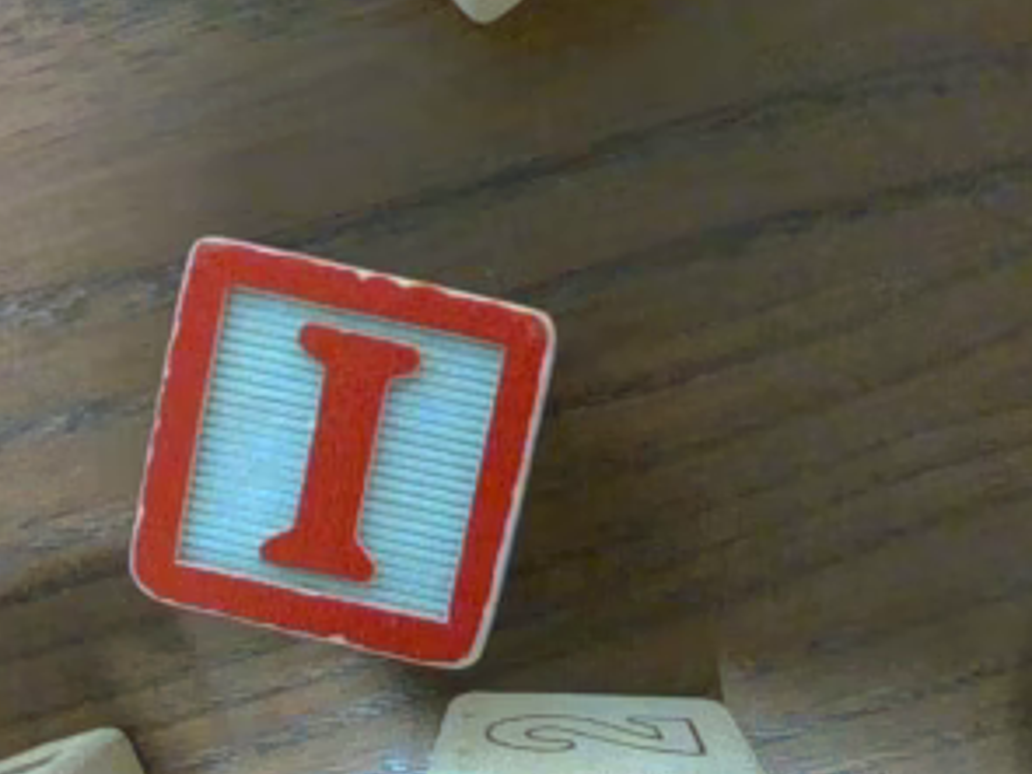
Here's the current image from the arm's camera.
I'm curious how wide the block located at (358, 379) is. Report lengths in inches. Somewhere near 1.2 in.
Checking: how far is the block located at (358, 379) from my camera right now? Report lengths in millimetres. Depth: 90 mm.
